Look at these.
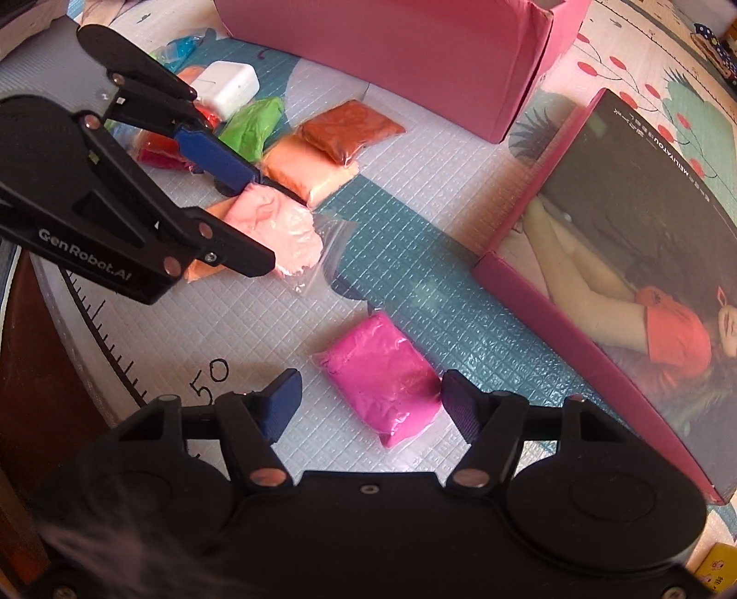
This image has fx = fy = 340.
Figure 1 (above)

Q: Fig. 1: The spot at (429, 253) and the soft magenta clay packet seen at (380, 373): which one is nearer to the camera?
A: The soft magenta clay packet seen at (380, 373).
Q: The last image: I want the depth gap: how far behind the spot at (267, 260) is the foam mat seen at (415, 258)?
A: 1.3 in.
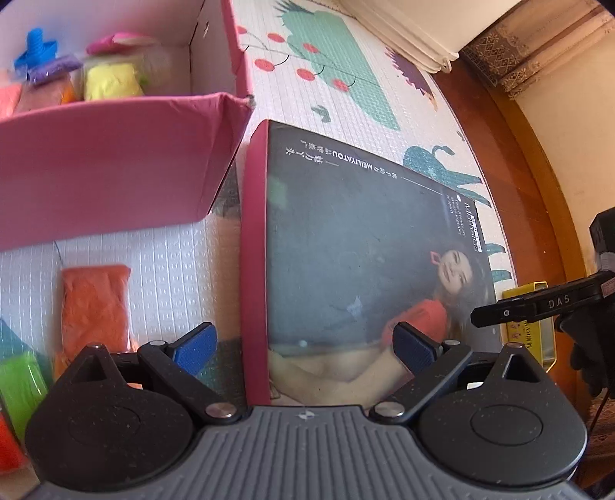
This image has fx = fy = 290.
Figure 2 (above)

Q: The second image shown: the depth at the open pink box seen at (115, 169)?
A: 3.8 in.
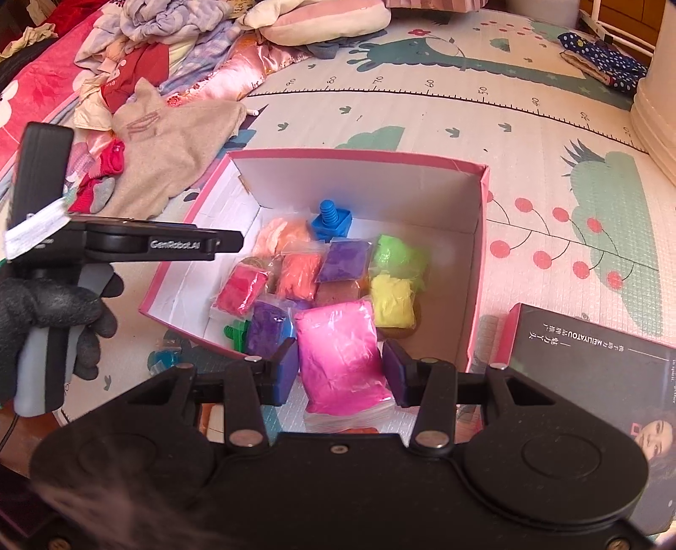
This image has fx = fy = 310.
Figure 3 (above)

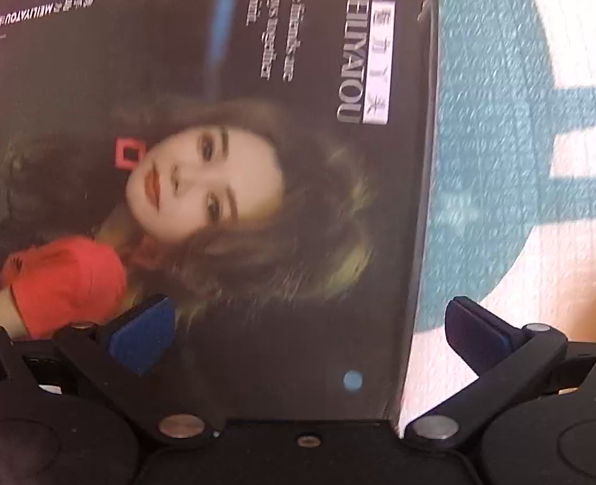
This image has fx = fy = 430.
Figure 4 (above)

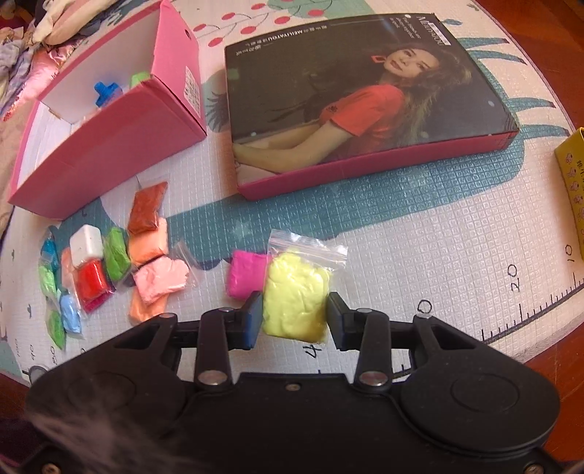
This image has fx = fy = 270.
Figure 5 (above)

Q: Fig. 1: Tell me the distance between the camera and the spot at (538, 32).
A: 4.4 in.
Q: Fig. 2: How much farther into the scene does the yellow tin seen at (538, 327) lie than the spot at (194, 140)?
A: 7.8 in.
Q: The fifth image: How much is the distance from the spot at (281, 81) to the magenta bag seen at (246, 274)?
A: 7.3 in.
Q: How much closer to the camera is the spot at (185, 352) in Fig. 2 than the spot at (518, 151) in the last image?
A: 4.4 in.
